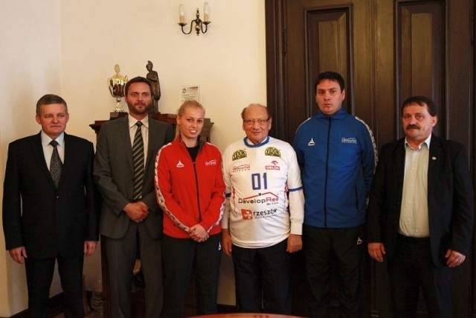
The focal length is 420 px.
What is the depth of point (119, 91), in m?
3.076
